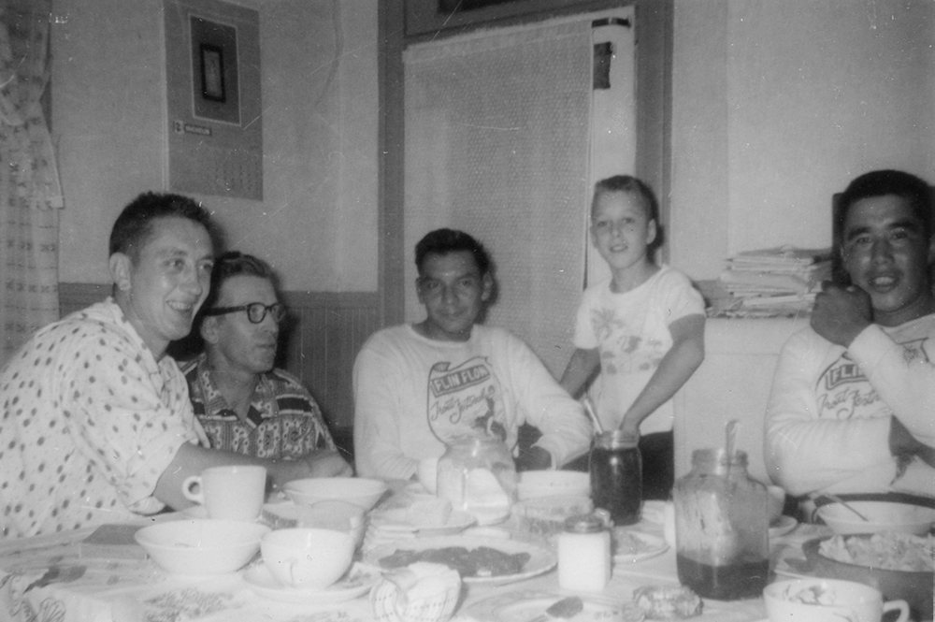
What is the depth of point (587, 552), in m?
1.02
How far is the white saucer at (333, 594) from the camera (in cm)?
97.5
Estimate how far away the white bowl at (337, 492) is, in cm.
141.9
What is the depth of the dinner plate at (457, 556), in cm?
116.4
